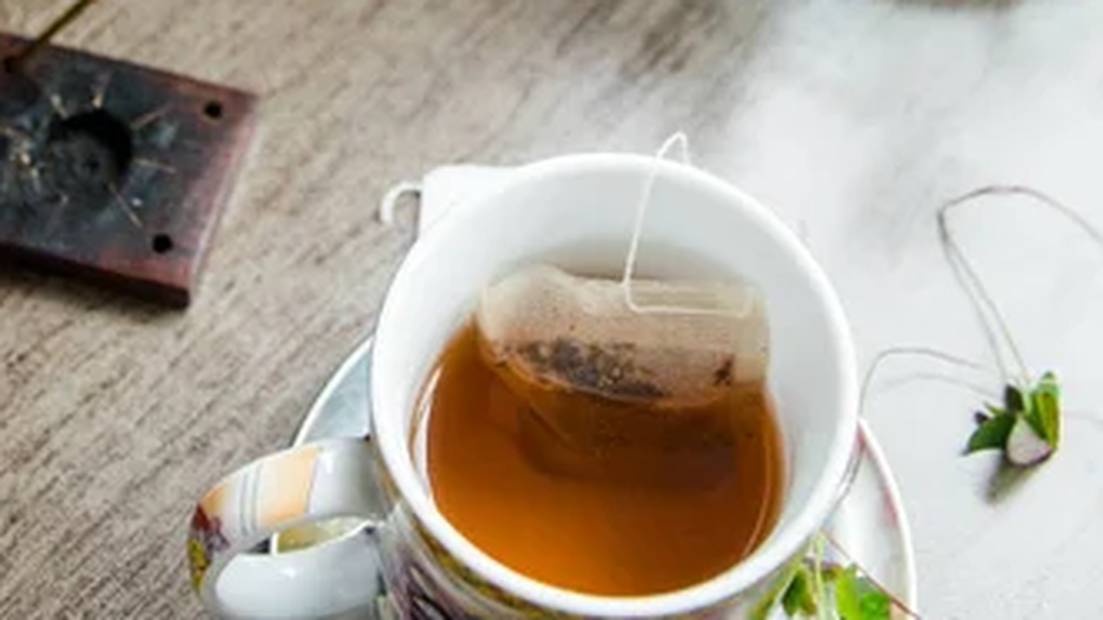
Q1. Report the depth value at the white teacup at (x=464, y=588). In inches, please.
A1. About 23.5 inches.

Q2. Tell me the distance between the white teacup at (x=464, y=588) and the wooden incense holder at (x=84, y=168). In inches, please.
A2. About 6.5 inches, straight-line.

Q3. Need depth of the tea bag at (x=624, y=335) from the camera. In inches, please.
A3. 25.2 inches or so.

